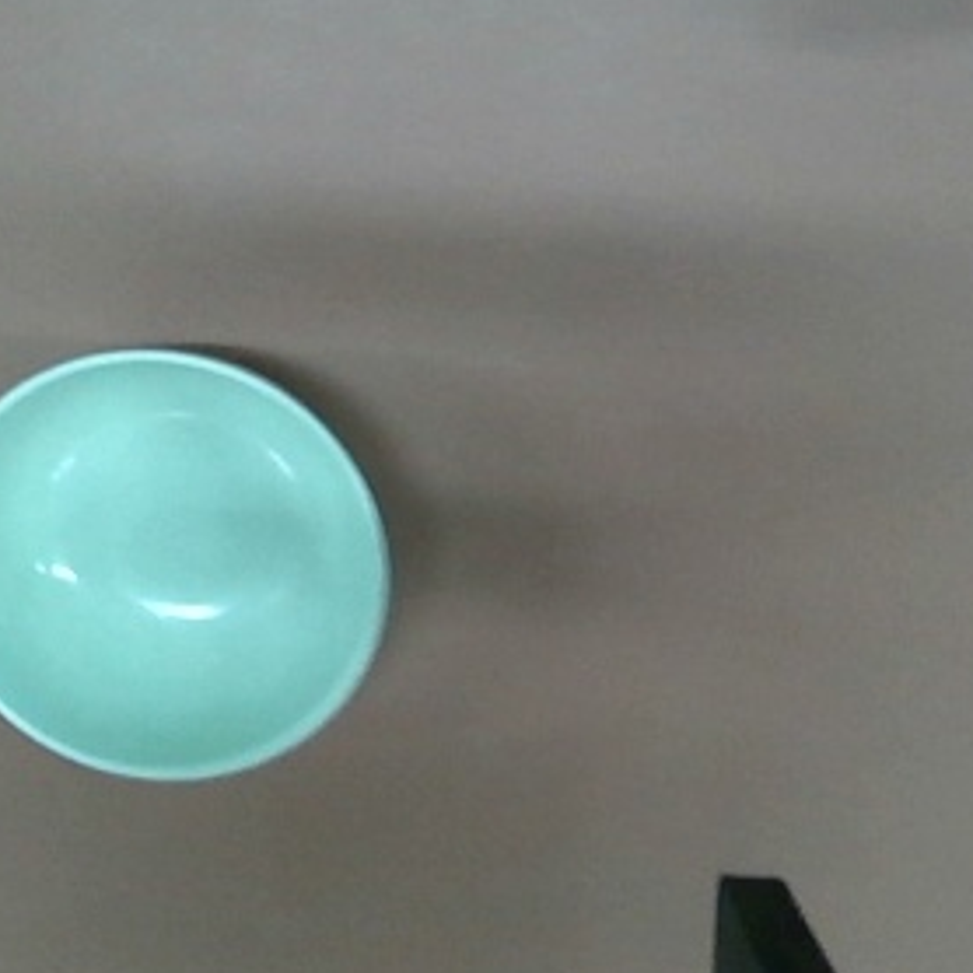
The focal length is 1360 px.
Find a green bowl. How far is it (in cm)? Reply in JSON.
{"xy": [155, 544], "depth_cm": 44.6}
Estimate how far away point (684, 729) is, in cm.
46.8
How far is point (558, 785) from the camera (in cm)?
47.4
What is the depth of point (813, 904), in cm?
48.5
